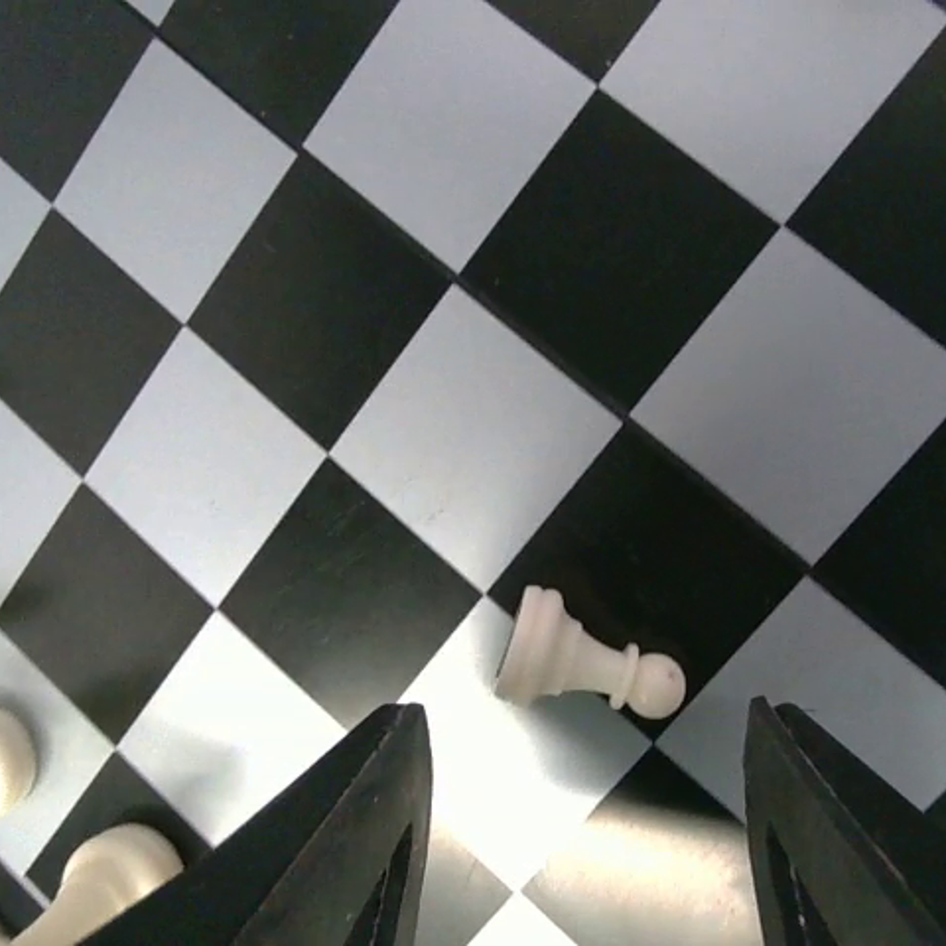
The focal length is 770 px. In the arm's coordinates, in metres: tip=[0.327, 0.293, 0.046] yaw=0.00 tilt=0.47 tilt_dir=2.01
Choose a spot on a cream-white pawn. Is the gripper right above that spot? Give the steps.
Cream-white pawn: pixel (552, 659)
Going straight down, the gripper lands at: (605, 715)
Offset right in the picture ≈ -0.005 m
Offset up in the picture ≈ 0.010 m
Picture right, in the arm's axes = (cos(yaw), sin(yaw)) = (cos(0.00), sin(0.00)) = (1.000, 0.000)
Picture up, in the arm's axes = (-sin(yaw), cos(yaw)) = (0.000, 1.000)
Move = offset right · picture right + offset up · picture up = -0.005 · (1.000, 0.000) + 0.010 · (0.000, 1.000) = (-0.005, 0.010) m
Target = tip + move = (0.327, 0.293) + (-0.005, 0.010) = (0.322, 0.303) m
Distance to move = √((-0.005)² + 0.010²) = 0.011 m
Lined up (within 0.02 m)? 0.011 < 0.02, so yes
